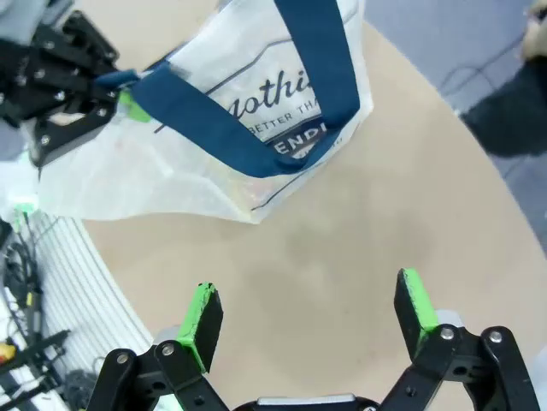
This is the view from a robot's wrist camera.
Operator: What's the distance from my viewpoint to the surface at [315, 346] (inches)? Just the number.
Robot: 16.9
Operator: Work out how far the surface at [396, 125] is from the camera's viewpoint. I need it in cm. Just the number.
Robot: 41.1
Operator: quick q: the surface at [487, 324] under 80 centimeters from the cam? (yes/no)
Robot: yes
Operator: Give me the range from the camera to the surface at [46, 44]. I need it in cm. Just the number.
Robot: 16.3
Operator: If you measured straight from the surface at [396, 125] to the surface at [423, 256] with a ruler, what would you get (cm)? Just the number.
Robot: 19.0
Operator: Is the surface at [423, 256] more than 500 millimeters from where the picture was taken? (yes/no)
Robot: no
